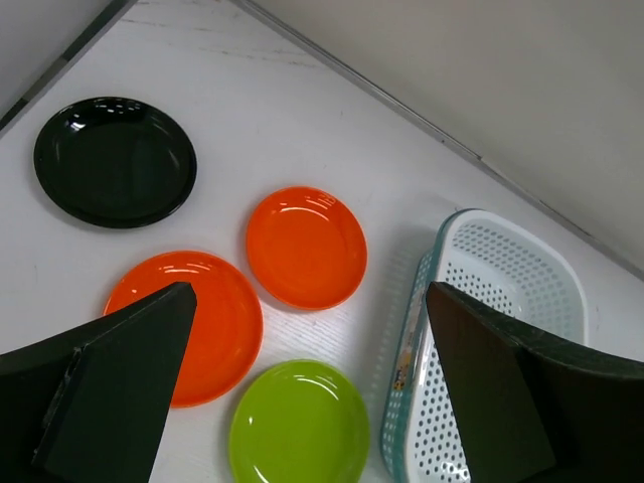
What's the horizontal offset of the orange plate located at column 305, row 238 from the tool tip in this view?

Roughly 1.7 cm left for the orange plate located at column 305, row 238.

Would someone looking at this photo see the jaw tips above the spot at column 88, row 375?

Yes.

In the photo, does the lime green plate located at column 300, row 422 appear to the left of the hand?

yes

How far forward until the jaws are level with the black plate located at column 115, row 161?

24.5 cm or so.

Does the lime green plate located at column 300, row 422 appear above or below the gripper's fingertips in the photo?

In the photo, the lime green plate located at column 300, row 422 is below the gripper's fingertips.

